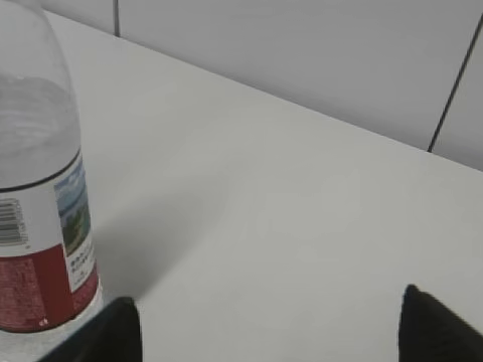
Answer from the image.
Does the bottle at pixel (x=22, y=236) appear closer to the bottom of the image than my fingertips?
No.
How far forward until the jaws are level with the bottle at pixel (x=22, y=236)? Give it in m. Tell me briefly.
To be level with the bottle at pixel (x=22, y=236), the gripper must still advance 0.093 m.
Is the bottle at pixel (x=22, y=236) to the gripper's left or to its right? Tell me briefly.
To grasp the bottle at pixel (x=22, y=236), the jaws have to slide left.
